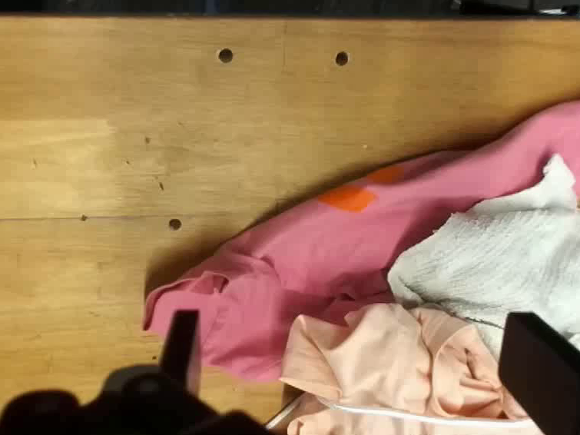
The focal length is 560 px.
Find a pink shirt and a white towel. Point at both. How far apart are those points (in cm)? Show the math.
Pink shirt: pixel (300, 266), depth ≈ 46.3 cm
White towel: pixel (529, 254), depth ≈ 41.7 cm
Gap in the image plane ≈ 16.5 cm
Depth gap = 46.3 − 41.7 = 4.6 cm
Straight-line distance = √(gap in the image plane² + depth gap²) = √(16.5² + 4.6²) = 17.1 cm
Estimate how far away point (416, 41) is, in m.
0.386
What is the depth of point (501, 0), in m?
1.155
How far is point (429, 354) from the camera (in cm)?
42.3
